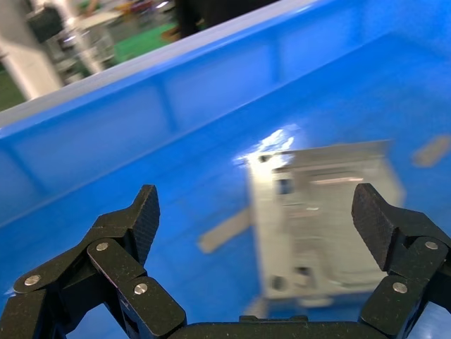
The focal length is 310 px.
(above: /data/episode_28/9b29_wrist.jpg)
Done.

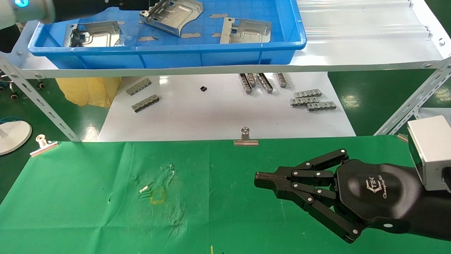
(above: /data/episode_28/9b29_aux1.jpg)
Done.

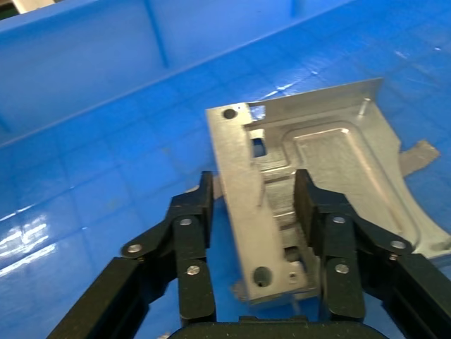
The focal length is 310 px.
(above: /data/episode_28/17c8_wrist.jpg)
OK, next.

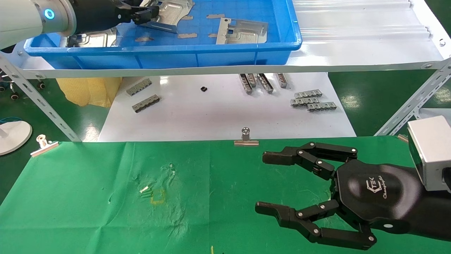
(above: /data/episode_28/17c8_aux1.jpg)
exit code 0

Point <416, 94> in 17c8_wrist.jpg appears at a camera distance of 11.5 in.
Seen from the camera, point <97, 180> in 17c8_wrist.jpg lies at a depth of 10.6 in.
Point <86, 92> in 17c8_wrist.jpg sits 12.3 in from the camera.
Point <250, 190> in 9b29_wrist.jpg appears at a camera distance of 10.7 in.
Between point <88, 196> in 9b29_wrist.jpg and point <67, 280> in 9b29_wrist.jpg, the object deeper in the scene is point <88, 196> in 9b29_wrist.jpg.
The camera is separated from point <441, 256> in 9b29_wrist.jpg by 3.8 in.
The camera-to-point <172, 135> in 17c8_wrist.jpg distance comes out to 11.5 in.
